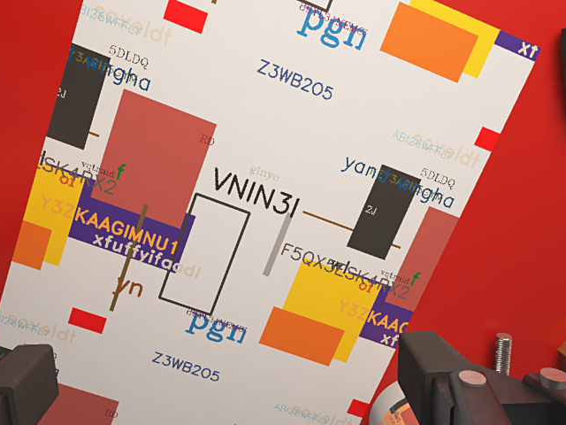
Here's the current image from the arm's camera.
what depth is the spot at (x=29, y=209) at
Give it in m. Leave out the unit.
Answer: 0.223
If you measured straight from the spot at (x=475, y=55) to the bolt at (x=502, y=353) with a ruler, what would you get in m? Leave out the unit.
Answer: 0.157
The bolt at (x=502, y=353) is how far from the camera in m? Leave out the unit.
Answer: 0.249
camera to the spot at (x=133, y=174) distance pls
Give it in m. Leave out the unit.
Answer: 0.223
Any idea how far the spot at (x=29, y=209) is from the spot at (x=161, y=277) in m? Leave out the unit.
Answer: 0.074
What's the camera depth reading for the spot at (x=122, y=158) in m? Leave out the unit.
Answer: 0.221
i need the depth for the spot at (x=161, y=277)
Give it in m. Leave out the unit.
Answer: 0.236
